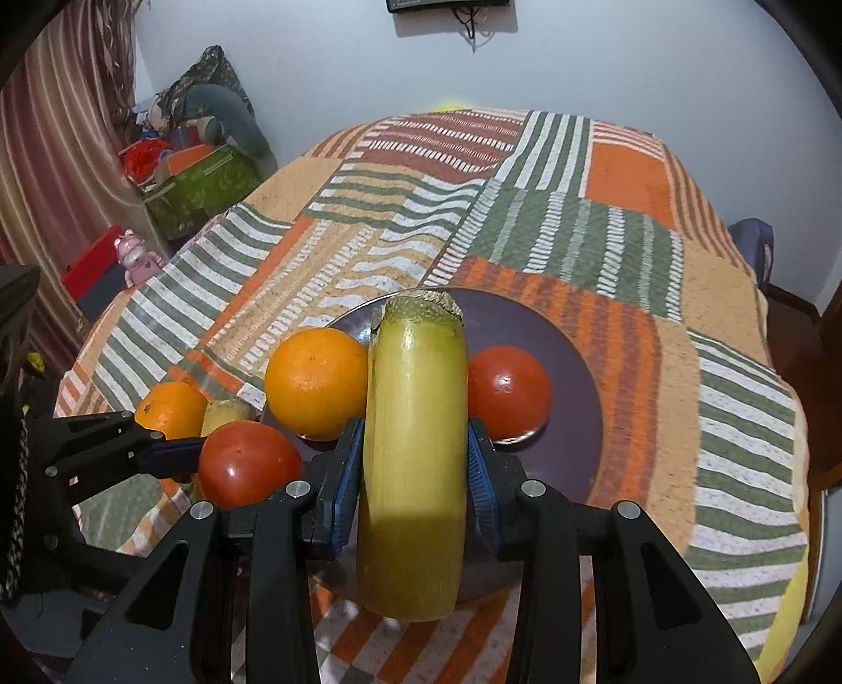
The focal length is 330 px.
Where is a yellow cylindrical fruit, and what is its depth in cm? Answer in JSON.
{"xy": [410, 537], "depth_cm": 8.1}
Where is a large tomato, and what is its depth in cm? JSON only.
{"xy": [247, 459], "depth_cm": 10.6}
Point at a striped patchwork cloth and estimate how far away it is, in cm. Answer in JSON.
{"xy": [577, 219], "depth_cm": 26.2}
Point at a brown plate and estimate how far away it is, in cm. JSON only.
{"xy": [562, 456], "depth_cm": 13.7}
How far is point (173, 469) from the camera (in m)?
0.12
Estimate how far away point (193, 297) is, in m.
0.29
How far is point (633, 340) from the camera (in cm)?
18.6
